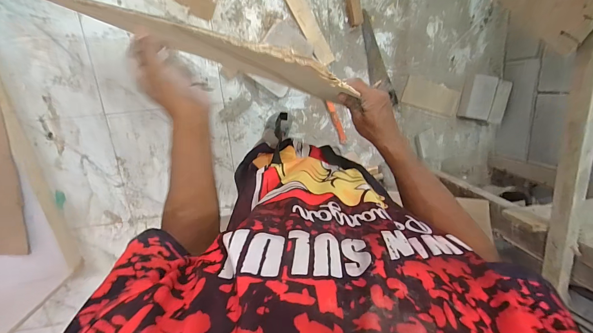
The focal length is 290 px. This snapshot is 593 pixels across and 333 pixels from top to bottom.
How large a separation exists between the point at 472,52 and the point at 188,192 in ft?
4.798

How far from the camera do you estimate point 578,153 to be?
2.177ft

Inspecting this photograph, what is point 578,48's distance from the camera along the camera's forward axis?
627 mm

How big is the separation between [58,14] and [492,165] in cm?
201.7

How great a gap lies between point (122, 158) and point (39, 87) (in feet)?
1.295

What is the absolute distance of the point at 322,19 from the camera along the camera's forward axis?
48.42 inches

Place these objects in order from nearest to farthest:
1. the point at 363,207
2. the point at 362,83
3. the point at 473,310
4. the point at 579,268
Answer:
1. the point at 473,310
2. the point at 363,207
3. the point at 362,83
4. the point at 579,268

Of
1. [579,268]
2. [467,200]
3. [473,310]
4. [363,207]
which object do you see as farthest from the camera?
[467,200]

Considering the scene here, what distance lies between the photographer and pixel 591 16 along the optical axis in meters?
0.588

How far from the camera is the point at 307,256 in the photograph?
8.60 inches

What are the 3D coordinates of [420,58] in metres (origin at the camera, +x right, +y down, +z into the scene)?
(0.558, -0.487, 1.307)

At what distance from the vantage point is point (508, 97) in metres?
1.314

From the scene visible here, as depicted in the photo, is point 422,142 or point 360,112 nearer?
point 360,112

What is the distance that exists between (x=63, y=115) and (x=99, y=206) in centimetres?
40.8

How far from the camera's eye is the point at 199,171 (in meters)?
0.385

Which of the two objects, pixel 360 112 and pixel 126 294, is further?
pixel 360 112

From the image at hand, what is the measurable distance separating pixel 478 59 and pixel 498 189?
2.118ft

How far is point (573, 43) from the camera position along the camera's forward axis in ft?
2.093

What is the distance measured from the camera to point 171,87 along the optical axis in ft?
1.193

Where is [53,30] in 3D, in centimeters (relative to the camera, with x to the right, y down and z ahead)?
(-91.8, -51.4, 109.6)

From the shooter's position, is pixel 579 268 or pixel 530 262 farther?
pixel 530 262

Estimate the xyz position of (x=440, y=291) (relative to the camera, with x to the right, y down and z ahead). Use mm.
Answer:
(109, 95, 219)

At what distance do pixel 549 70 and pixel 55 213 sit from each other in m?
2.099
